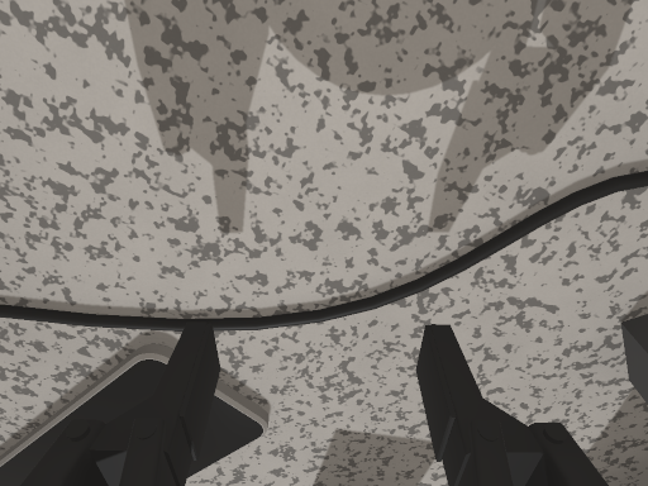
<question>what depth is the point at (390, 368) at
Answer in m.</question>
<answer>Approximately 0.186 m.</answer>
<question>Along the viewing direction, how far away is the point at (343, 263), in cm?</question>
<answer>Approximately 15.5 cm.</answer>
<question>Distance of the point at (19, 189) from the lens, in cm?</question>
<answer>Approximately 13.7 cm.</answer>
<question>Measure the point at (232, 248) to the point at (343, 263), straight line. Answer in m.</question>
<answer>Approximately 0.041 m.</answer>
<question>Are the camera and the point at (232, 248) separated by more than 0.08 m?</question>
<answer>Yep.</answer>
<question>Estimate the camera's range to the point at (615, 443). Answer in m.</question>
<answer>Approximately 0.219 m.</answer>
